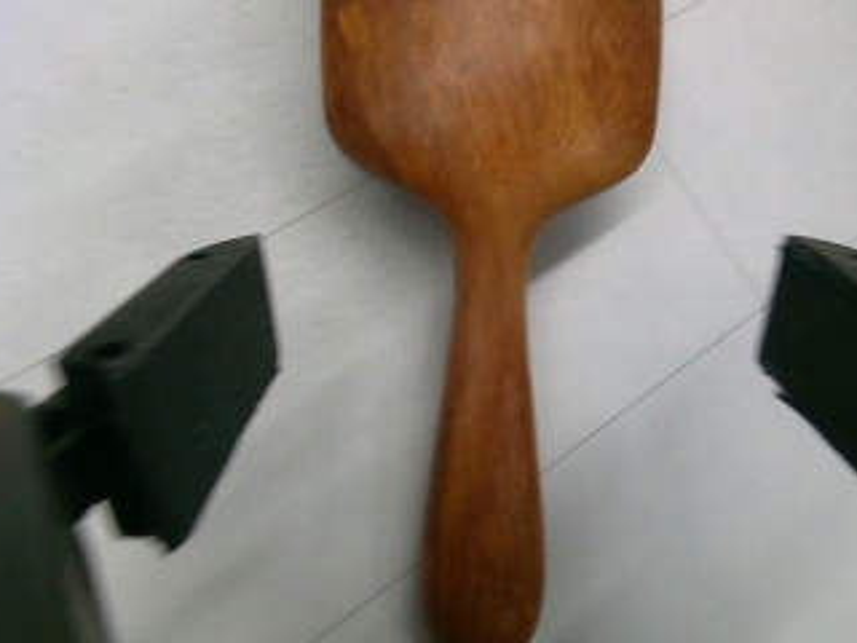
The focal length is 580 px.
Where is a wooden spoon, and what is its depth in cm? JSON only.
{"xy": [491, 95], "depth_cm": 13.1}
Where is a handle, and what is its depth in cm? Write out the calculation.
Location: (483, 547)
Edge pixels: (440, 438), (534, 438)
Apparent size = 534 − 440 = 94 px
True size ≈ 2.2 cm
Depth = focal length × true size / apparent size = 580 × 2.2 / 94 = 13.6 cm
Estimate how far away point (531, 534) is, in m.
0.130
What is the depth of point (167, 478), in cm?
6.7
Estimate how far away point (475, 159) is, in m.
0.132
